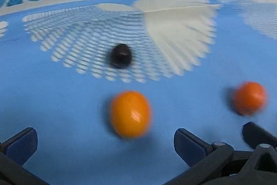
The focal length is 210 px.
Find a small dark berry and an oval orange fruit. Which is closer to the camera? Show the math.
Small dark berry: pixel (120, 56), depth ~ 20.9 cm
Oval orange fruit: pixel (131, 113), depth ~ 16.5 cm
Compare the depths: 16.5 < 20.9
Closer to the camera: oval orange fruit
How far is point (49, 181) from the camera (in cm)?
15.7
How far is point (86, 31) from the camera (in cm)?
24.2
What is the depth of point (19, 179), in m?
0.064
